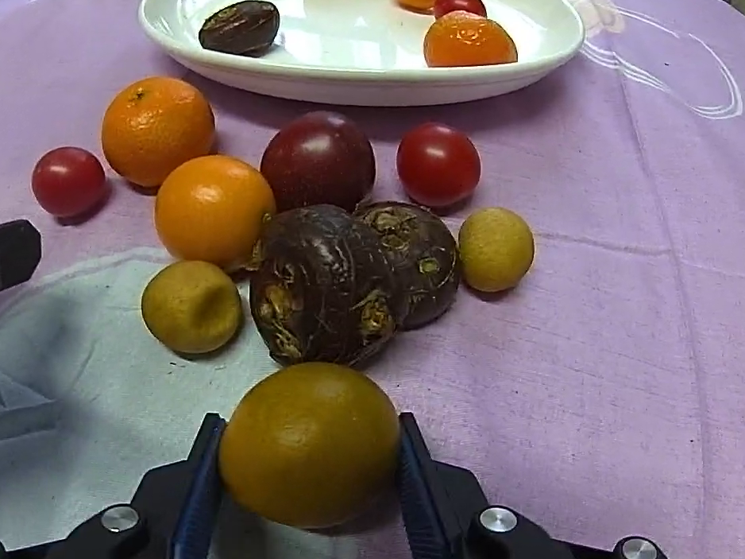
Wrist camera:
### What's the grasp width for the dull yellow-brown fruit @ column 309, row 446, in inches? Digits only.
1.5

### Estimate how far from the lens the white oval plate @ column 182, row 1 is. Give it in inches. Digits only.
10.3

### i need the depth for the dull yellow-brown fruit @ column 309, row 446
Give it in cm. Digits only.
9.5

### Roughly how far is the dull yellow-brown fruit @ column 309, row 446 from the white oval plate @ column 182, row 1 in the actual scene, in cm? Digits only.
28.8

